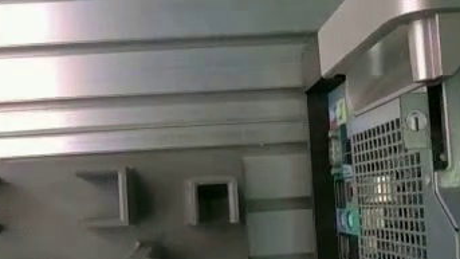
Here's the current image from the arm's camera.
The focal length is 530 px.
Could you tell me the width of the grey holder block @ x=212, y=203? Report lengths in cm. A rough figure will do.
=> 3 cm
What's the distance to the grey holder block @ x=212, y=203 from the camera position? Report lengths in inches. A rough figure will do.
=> 14 in
